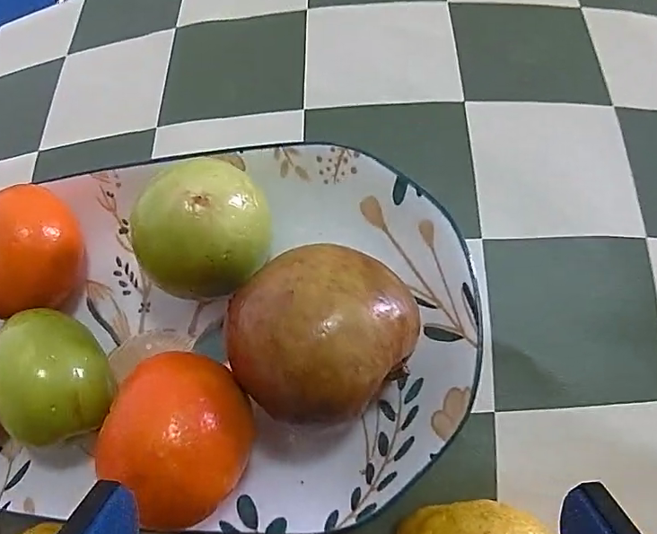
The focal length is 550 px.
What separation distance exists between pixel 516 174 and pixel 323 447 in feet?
0.49

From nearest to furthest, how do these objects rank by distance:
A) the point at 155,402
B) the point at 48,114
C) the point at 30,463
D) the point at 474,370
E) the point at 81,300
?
the point at 155,402 → the point at 474,370 → the point at 30,463 → the point at 81,300 → the point at 48,114

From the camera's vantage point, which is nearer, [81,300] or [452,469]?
[452,469]

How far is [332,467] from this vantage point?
0.649 ft

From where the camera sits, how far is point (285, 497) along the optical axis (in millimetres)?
191

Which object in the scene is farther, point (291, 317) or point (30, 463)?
point (30, 463)

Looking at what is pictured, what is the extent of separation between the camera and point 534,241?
0.23 m

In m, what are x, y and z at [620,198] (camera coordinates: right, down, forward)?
(0.136, -0.035, 0.233)

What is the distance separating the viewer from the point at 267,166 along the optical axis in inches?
9.17

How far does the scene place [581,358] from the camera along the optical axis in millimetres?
211

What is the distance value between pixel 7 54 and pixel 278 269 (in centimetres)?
30.5

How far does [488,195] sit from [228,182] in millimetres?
117

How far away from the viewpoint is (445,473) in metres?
0.20

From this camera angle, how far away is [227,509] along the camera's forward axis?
0.19 metres

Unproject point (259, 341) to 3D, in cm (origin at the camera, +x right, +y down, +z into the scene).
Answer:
(-2.1, 2.2, 16.6)

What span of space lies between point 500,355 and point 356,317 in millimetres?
82

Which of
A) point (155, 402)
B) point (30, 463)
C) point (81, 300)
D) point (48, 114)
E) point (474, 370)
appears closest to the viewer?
point (155, 402)

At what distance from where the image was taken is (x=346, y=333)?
163 mm

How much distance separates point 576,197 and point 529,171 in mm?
25

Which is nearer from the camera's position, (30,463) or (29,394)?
(29,394)

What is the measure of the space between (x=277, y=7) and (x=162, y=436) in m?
0.25

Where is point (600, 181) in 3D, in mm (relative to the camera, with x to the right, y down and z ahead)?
(127, -43, 237)

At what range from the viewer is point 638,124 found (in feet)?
0.80
